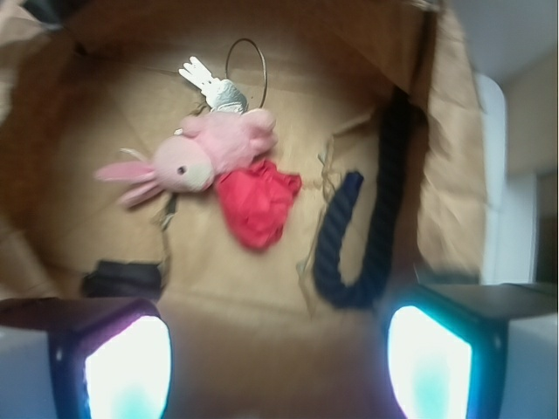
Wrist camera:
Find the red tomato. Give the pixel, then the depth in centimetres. No red tomato in this image.
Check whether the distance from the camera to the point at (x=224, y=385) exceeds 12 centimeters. Yes.
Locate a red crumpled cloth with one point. (x=258, y=205)
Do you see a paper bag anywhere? Yes.
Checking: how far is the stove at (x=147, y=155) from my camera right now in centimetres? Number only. Can't see any stove.
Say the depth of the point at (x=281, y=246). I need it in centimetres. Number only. 20.9
